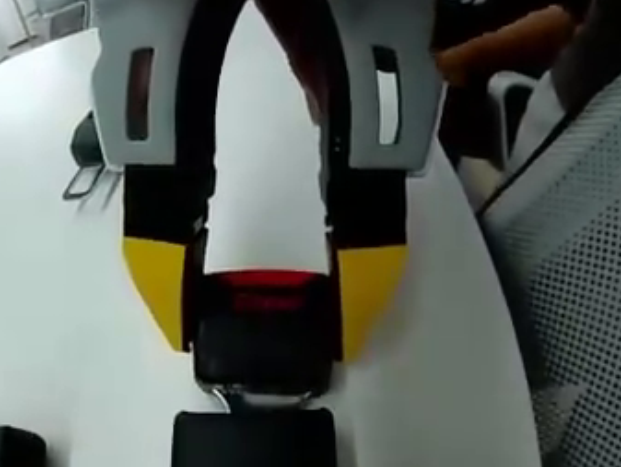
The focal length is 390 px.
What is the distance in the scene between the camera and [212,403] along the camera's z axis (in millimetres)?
130

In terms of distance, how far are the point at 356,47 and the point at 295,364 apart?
99 millimetres

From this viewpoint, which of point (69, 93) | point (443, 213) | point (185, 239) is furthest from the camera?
point (69, 93)

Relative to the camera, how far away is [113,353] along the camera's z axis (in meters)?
0.141

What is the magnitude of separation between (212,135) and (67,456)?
130 millimetres

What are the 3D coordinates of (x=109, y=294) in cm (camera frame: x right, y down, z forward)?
(-9.1, 2.5, 16.0)

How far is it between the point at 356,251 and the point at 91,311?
0.121m

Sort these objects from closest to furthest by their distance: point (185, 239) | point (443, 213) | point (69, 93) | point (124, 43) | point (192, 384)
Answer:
1. point (124, 43)
2. point (185, 239)
3. point (192, 384)
4. point (443, 213)
5. point (69, 93)

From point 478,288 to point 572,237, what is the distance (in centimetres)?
5.9

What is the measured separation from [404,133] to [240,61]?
0.262m

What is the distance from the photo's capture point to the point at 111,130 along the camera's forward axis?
10.1cm

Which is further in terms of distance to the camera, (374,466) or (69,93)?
(69,93)

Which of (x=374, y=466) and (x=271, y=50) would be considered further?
(x=271, y=50)

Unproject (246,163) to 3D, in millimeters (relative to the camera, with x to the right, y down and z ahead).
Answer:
(-35, -41, 220)

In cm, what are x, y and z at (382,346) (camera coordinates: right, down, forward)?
(3.0, 4.4, 15.0)

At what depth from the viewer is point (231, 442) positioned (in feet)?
0.317

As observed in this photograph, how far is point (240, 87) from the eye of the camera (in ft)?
0.934

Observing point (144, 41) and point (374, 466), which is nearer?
point (144, 41)

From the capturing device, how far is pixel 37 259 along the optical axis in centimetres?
17.3

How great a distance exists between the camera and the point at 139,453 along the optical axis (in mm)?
115

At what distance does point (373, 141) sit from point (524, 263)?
133mm

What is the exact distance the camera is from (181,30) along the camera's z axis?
0.305 feet

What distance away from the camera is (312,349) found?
12.7 centimetres
